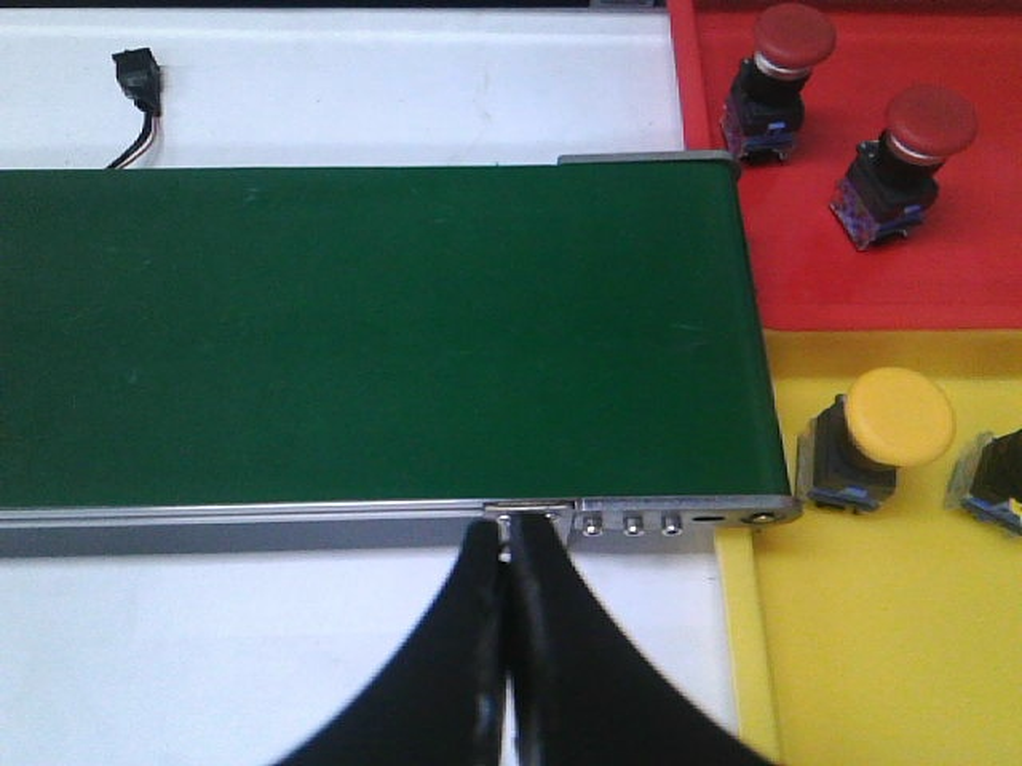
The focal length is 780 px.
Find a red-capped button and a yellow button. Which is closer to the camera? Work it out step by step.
Red-capped button: at (796, 35), depth ≈ 36.4 cm
Yellow button: at (899, 415), depth ≈ 28.3 cm
Comparison: 28.3 < 36.4
Answer: yellow button
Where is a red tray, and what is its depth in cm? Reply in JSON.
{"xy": [949, 278], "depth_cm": 39.6}
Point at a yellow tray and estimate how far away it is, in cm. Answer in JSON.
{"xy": [874, 626], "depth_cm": 32.3}
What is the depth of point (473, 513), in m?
0.280
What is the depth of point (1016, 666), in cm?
31.6
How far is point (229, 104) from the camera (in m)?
0.447
